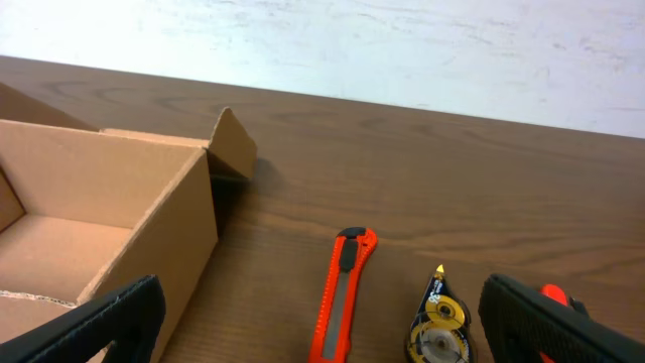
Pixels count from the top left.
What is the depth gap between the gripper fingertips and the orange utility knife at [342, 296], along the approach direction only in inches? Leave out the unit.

5.0

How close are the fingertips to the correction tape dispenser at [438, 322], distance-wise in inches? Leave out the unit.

7.1

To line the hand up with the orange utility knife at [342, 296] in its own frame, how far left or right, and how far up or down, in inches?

right: 0.7 / down: 4.8

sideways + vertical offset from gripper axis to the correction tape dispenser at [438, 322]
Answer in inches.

right: 3.4 / down: 4.8

